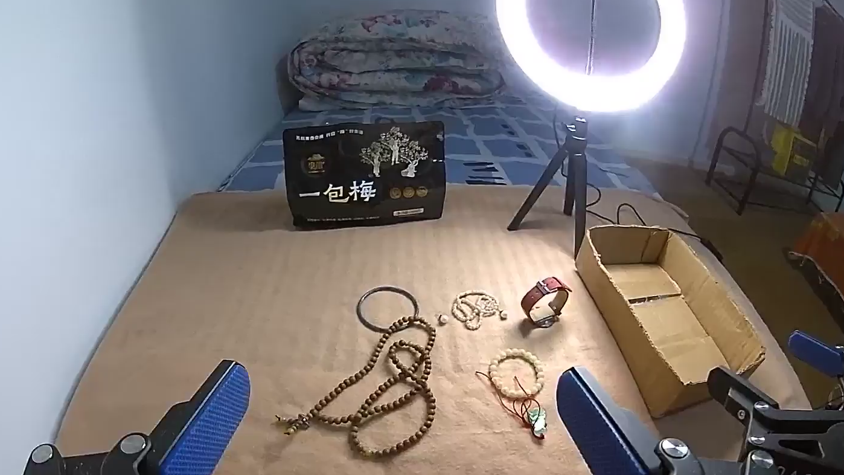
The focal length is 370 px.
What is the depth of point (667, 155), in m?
1.694
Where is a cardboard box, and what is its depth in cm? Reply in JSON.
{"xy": [674, 322], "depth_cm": 38.4}
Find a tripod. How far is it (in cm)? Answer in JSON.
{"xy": [573, 147], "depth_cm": 46.1}
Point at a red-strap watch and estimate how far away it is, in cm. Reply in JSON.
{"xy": [540, 313], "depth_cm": 41.3}
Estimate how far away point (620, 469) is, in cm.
6.6
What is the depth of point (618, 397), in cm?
31.6
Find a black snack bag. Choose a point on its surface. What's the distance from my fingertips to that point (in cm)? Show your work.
Where the fingertips would meet: pixel (398, 357), depth ≈ 13.1 cm
Black snack bag: pixel (345, 174), depth ≈ 52.7 cm
Ahead = object depth - fingertip depth = 52.7 - 13.1 = 39.6 cm
Right of the fingertips ≈ -7.7 cm
Down from the fingertips ≈ -15.8 cm
Straight-line distance = sqrt(ahead^2 + right^2 + down^2) = sqrt(39.6^2 + (-7.7)^2 + (-15.8)^2) = 43.3 cm
